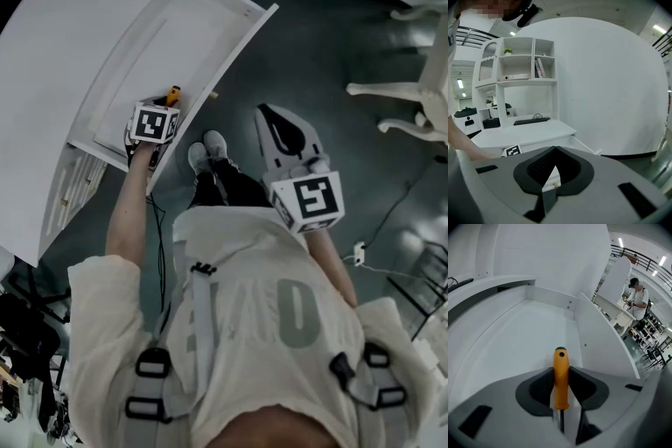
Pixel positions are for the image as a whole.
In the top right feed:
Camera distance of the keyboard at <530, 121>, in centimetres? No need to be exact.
77
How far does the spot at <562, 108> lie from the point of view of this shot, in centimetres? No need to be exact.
105
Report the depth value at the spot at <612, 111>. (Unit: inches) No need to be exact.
30
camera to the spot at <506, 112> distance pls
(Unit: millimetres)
1197
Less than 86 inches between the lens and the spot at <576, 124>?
yep
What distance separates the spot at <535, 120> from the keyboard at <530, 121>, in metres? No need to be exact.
0.07
